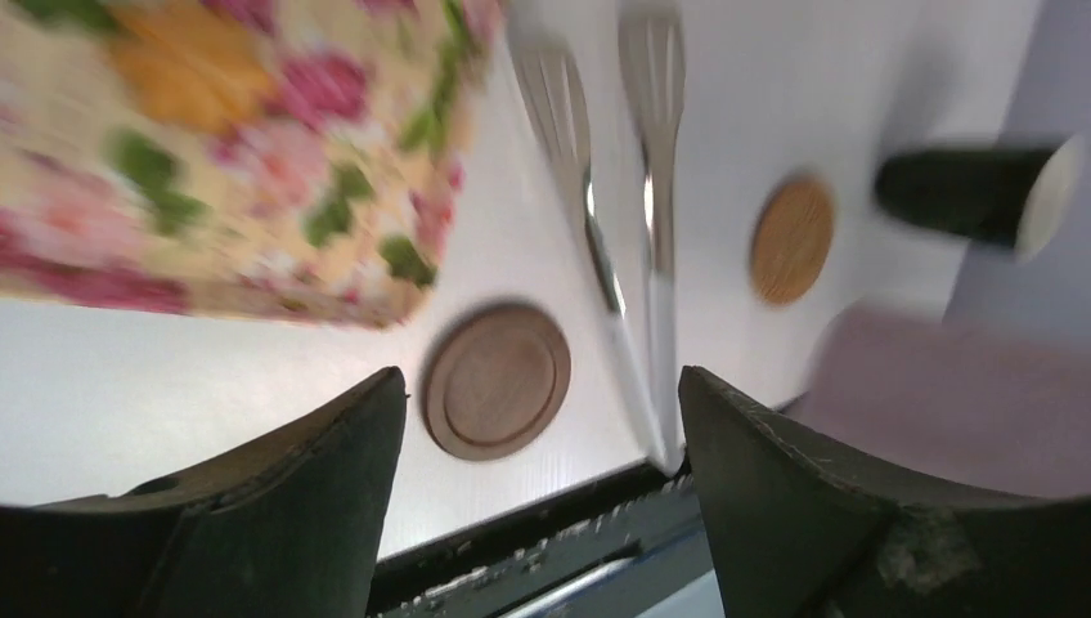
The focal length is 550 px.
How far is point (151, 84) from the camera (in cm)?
17.5
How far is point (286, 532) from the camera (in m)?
0.079
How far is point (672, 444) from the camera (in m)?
0.411
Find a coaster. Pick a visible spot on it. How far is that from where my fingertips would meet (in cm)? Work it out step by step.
Where the fingertips would meet: at (542, 377), depth ≈ 14.9 cm
Coaster: at (498, 376), depth ≈ 29.6 cm
Forward = object depth − fingertip depth = 29.6 − 14.9 = 14.7 cm
Right of the fingertips ≈ -2.5 cm
Down from the fingertips ≈ 1.7 cm
Straight-line distance = √(forward² + right² + down²) = √(14.7² + (-2.5)² + 1.7²) = 15.0 cm
